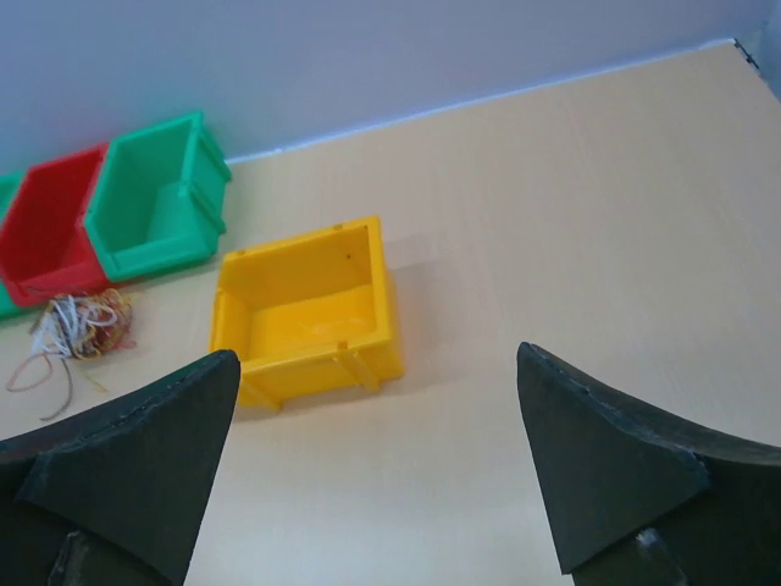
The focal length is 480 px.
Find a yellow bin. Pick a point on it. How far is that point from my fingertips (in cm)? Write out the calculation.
Where the fingertips would meet: pixel (375, 358), depth ≈ 14.9 cm
Yellow bin: pixel (306, 322), depth ≈ 44.4 cm
Forward = object depth - fingertip depth = 44.4 - 14.9 = 29.5 cm
Right of the fingertips ≈ -7.4 cm
Down from the fingertips ≈ 0.5 cm
Total distance = sqrt(forward^2 + right^2 + down^2) = sqrt(29.5^2 + (-7.4)^2 + 0.5^2) = 30.4 cm
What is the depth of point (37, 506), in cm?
6.6
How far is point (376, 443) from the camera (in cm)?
36.9
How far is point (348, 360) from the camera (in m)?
0.34
